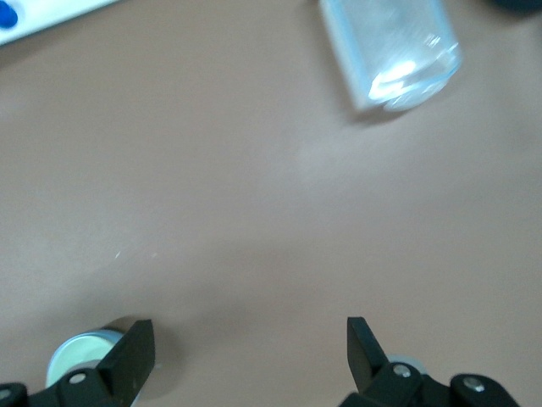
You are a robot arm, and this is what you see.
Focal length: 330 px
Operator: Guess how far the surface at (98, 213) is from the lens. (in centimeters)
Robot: 50.5 cm.
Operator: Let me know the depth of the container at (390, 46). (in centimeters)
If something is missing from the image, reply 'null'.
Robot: 43.7 cm.
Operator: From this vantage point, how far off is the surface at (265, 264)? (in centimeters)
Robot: 50.1 cm.
